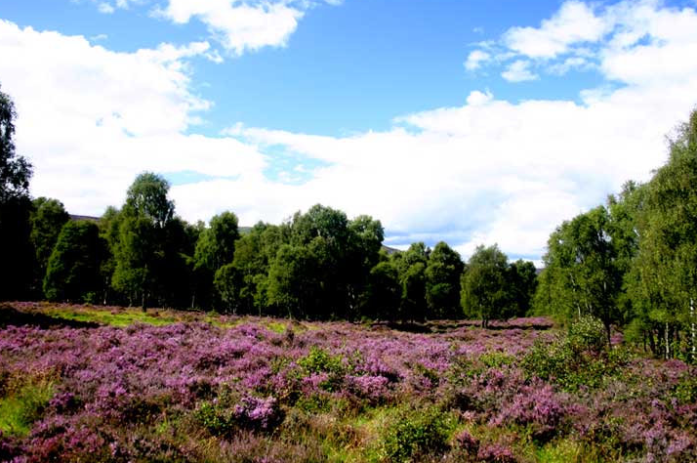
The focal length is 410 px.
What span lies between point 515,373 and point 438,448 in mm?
6566

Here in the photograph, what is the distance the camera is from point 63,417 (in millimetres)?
8078

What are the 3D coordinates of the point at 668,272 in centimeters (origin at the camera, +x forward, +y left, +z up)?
(2304, -1795, -228)

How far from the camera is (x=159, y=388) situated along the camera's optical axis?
404 inches

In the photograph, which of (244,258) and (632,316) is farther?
(244,258)

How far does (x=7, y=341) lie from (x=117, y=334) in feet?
12.1

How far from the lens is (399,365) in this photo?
583 inches

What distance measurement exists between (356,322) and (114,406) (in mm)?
49211

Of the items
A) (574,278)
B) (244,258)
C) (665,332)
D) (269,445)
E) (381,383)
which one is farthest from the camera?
(244,258)

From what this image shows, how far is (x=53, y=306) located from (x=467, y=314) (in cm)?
4616

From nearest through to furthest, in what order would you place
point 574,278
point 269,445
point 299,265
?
1. point 269,445
2. point 574,278
3. point 299,265

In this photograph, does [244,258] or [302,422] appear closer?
[302,422]

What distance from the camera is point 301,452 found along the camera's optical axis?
7017mm

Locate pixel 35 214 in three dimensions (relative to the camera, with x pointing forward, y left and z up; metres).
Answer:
(58.57, 44.02, 2.40)

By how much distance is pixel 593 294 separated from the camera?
36.2 metres

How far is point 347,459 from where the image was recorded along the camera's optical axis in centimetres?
730

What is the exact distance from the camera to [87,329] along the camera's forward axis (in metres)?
19.5

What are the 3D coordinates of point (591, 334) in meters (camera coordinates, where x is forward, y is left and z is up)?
(14.59, -8.61, -3.65)

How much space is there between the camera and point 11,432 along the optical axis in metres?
7.52

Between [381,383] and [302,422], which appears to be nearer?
[302,422]

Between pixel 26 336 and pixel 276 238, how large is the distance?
47.7 metres

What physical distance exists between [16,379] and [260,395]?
21.2ft

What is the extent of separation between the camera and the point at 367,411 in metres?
10.6
